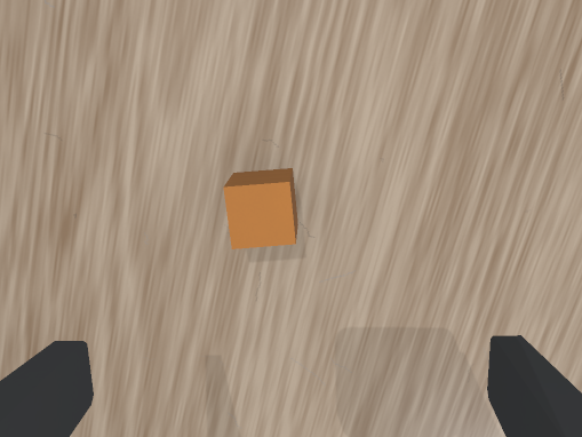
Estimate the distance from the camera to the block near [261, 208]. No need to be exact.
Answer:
approximately 19 cm
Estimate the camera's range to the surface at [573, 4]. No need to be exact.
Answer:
approximately 18 cm
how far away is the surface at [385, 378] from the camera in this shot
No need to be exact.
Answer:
approximately 23 cm
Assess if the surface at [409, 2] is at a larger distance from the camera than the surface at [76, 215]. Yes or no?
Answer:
no
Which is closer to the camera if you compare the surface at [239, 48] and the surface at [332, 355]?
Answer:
the surface at [239, 48]
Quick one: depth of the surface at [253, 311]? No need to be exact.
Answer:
approximately 23 cm
